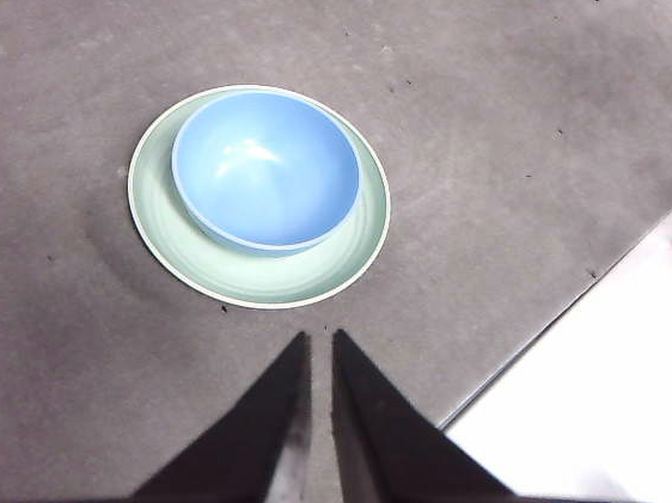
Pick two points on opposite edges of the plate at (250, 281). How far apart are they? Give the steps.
True size ≈ 20.2 cm
Opposite edges: (128, 196), (389, 196)
Size in the image = 389 − 128 = 261 px
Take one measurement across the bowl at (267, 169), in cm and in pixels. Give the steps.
True size ≈ 13.8 cm
Opposite edges: (187, 211), (343, 133)
Size in the image = √((343 − 187)² + (211 − 133)²) = 174 px
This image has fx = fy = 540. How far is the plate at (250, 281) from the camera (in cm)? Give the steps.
Depth = focal length × true size / size in the image = 540 × 20.2 / 261 = 41.8 cm
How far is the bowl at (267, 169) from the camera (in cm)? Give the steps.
Depth = focal length × true size / size in the image = 540 × 13.8 / 174 = 42.8 cm
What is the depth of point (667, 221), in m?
0.528
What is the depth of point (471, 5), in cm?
62.9
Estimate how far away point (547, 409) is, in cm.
40.4
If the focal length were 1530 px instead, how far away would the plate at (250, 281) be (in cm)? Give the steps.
Depth = focal length × true size / size in the image = 1530 × 20.2 / 261 = 118.4 cm
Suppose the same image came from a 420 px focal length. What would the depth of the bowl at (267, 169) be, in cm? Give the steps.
Depth = focal length × true size / size in the image = 420 × 13.8 / 174 = 33.3 cm
